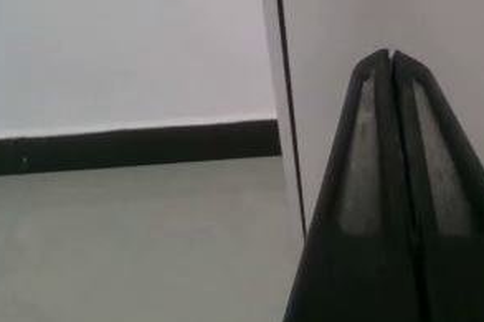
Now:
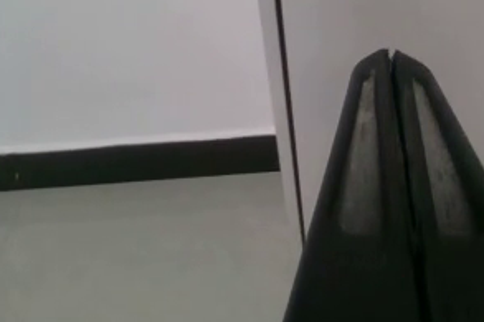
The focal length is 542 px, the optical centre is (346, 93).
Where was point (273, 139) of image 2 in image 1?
[275, 125]
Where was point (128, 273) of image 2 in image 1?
[132, 253]
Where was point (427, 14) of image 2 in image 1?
out of view
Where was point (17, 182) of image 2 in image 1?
[23, 167]
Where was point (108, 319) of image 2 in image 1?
[113, 296]
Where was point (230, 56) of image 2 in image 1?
[231, 42]
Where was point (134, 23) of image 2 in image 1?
[138, 9]
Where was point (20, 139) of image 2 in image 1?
[27, 124]
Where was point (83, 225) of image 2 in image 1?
[88, 208]
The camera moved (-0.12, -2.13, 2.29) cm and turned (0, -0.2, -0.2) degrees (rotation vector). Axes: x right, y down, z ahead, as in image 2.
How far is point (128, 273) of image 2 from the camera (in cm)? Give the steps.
Match in image 1: (132, 253)
Lens distortion: small
With the camera's turn undone = (132, 253) rotated by (0, 0.2, 0.2) degrees = (134, 252)
Shift in y = 252 - 273 = -21 px
Pixels from centre = 252 - 93 = 159 px
Depth = (focal length * move down - pixels from centre * move ahead) / shift = (542 * (-2.13) - 159 * 2.29) / (-21) = (-1154.46 - 364.11) / (-21) = -1518.57 / (-21) = 72.3 cm
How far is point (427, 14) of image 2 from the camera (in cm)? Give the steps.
Match in image 1: out of view, so can't triangulate
Depth ≈ 32.4 cm
